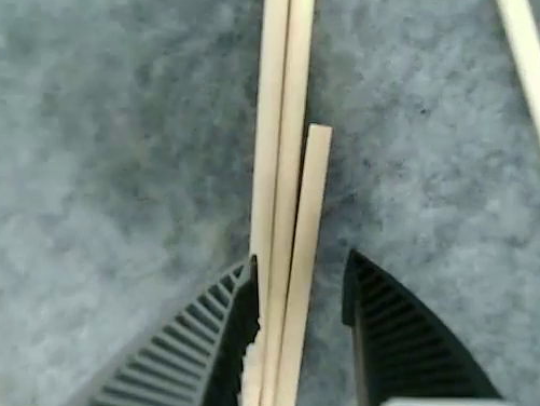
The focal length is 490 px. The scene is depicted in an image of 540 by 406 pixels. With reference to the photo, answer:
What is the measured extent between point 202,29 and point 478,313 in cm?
10.8

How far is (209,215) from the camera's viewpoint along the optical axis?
0.14m

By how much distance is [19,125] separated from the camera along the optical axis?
0.14 metres

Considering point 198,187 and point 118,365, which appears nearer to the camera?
point 118,365

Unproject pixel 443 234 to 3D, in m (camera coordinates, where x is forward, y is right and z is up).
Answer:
(0.133, 0.048, -0.009)

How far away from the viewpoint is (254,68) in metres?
0.13

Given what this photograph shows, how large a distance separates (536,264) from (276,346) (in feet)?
0.25

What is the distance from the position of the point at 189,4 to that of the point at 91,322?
99 millimetres

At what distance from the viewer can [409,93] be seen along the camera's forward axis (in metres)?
0.12

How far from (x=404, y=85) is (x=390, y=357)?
6.7cm

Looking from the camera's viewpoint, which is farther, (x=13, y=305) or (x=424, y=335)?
(x=13, y=305)

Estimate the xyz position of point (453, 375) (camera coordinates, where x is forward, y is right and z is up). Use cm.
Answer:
(8.4, 3.2, -3.0)

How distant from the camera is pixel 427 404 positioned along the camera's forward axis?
0.08 metres

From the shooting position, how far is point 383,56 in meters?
0.12

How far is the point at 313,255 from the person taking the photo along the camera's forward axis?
0.439 ft

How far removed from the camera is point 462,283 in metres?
0.14

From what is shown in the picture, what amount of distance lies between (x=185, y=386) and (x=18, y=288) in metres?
0.09

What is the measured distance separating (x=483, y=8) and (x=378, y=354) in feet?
0.28

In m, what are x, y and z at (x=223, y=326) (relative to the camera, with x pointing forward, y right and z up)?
(0.101, -0.009, -0.025)

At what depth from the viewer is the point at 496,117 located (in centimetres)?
12.1

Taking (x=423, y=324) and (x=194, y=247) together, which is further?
(x=194, y=247)
